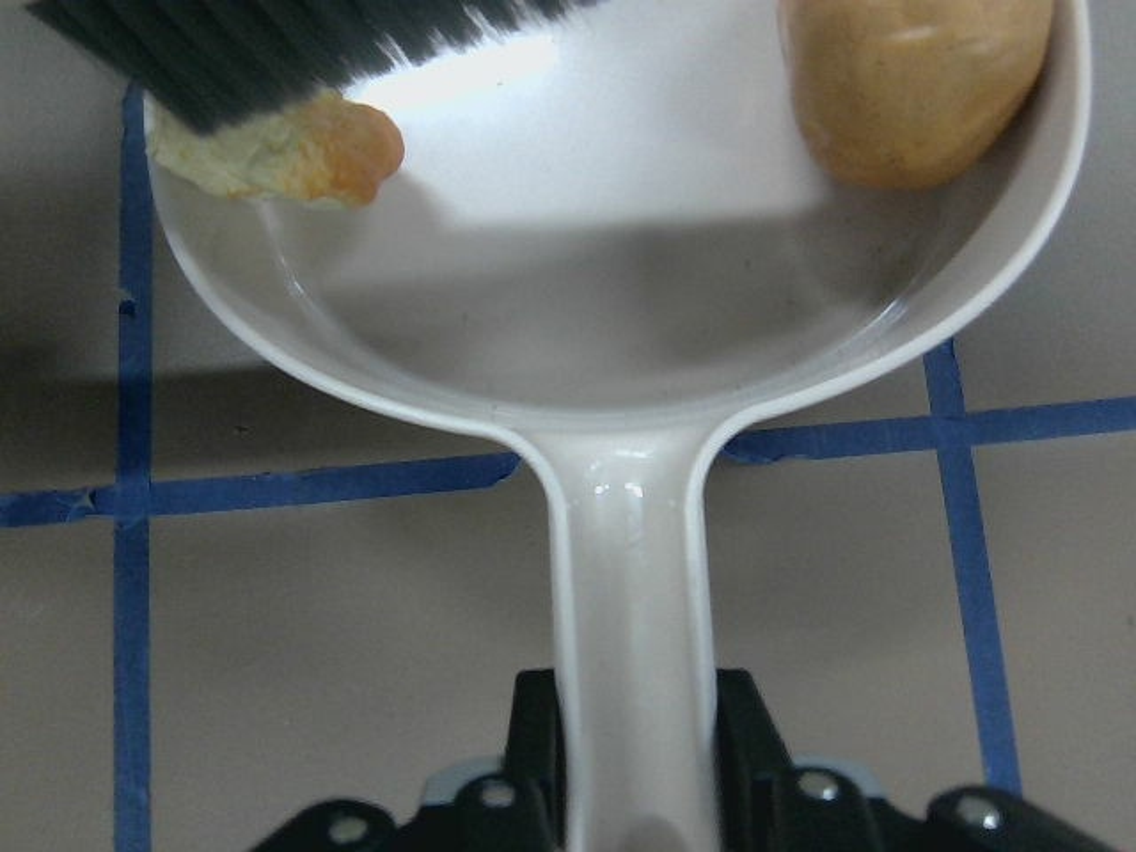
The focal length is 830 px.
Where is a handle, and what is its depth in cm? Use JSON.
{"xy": [625, 492], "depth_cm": 15.7}
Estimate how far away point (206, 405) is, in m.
0.24
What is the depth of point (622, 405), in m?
0.22
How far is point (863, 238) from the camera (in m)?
0.23
